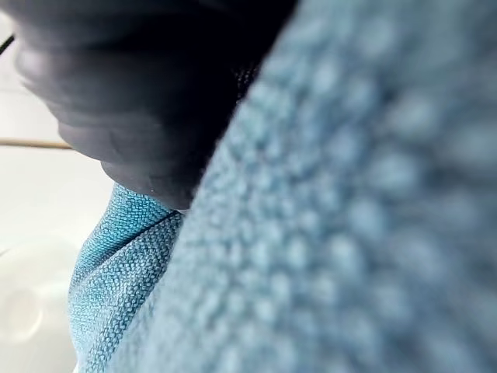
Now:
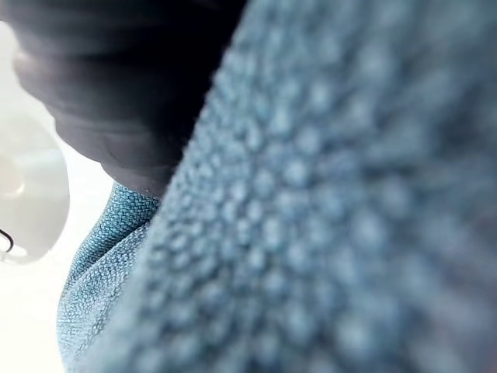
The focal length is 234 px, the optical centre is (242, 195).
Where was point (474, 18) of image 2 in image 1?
out of view
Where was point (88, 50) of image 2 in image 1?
on the gripper
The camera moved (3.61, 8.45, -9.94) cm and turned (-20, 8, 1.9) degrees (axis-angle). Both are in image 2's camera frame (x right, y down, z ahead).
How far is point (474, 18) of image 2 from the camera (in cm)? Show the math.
Same point in image 1: out of view, so can't triangulate
Depth by eye ≈ 2.6 cm
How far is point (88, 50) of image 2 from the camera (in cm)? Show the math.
Same point in image 1: it moves with the camera, so can't triangulate
Depth by eye ≈ 4.3 cm
